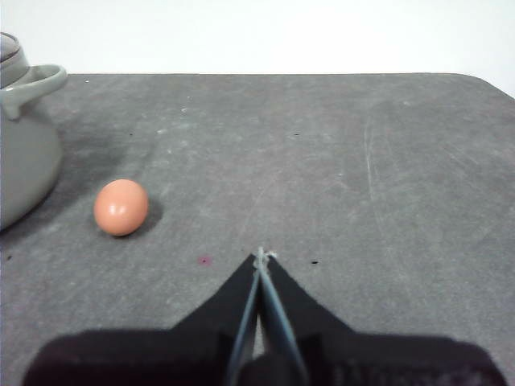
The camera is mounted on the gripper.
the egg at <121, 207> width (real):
0.05m.
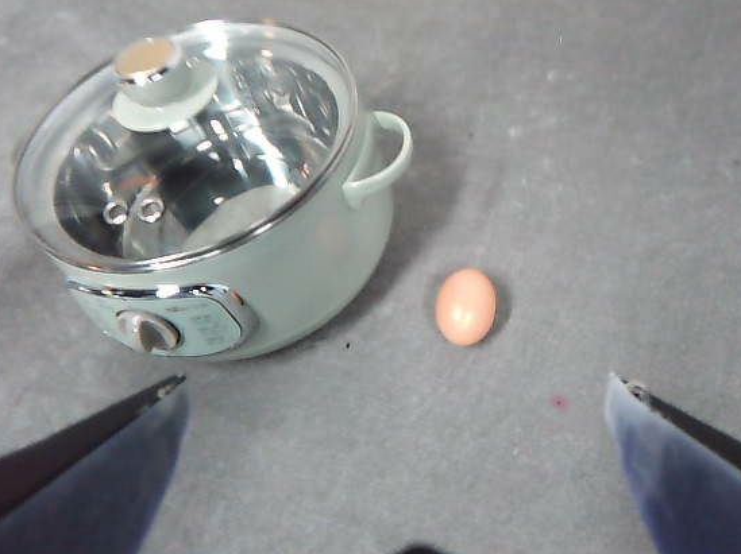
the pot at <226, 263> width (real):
0.24m.
